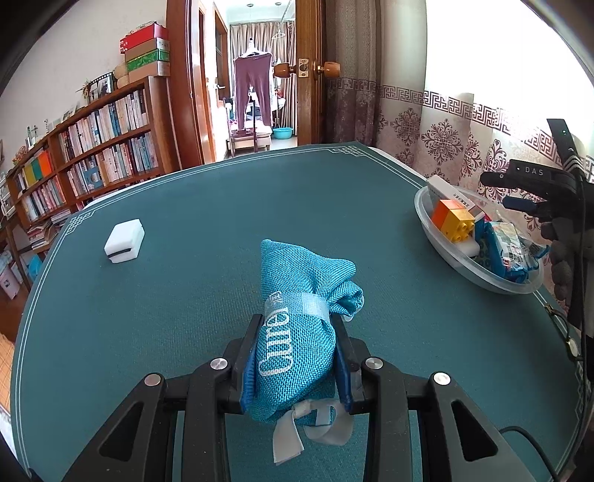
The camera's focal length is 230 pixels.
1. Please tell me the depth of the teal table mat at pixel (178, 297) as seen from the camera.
About 19.9 cm
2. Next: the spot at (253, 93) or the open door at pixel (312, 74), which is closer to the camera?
The open door at pixel (312, 74)
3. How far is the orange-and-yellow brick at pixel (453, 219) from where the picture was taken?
About 19.8 cm
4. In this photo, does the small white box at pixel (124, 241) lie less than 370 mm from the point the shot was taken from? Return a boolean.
True
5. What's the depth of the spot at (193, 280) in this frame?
About 21.5 cm
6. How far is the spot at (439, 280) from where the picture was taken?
About 21.3 cm
